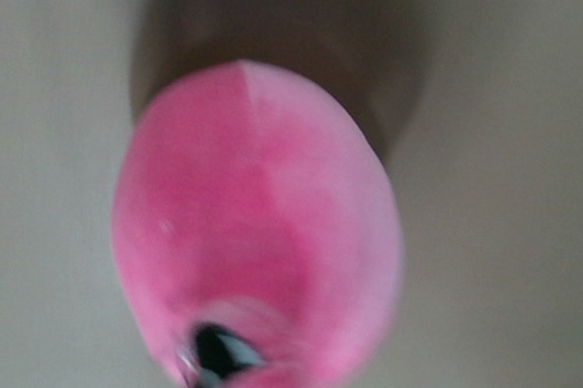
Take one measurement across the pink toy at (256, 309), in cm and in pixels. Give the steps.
Real span ≈ 13.6 cm
Endpoints: (152, 354), (401, 249)
Apparent span = √((401 - 152)² + (354 - 249)²) = 270 px
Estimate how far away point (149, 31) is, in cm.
23.4
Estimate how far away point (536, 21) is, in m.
0.260
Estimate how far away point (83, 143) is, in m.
0.274
